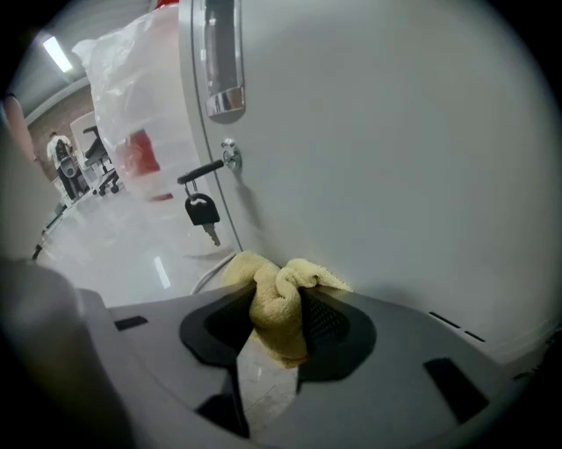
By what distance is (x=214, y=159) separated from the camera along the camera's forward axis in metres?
0.094

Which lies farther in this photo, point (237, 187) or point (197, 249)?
point (197, 249)

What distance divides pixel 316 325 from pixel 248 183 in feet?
0.330

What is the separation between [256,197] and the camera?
0.085 m

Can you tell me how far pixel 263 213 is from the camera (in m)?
0.090

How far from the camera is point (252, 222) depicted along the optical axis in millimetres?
108

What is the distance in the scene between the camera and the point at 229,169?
0.290 ft

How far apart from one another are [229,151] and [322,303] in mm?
104

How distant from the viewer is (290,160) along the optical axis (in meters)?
0.053

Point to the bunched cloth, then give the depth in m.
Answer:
(273, 308), 0.077 m

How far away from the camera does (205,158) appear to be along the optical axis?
0.103 metres

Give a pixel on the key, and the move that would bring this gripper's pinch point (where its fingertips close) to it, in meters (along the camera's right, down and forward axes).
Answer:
[201,212], offset (-0.049, -0.059, -0.023)

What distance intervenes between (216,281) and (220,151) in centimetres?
22.4

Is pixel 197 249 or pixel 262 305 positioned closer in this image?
pixel 262 305

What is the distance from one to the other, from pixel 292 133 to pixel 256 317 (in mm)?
106

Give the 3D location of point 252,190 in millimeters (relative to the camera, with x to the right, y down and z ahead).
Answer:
(-19, -20, 84)

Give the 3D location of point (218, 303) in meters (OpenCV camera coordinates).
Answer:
(-0.033, 0.044, 0.059)

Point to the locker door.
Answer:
[395, 175]

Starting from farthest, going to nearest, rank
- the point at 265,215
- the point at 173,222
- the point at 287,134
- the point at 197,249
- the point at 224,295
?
1. the point at 197,249
2. the point at 173,222
3. the point at 265,215
4. the point at 224,295
5. the point at 287,134

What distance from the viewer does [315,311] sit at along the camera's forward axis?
7.0cm
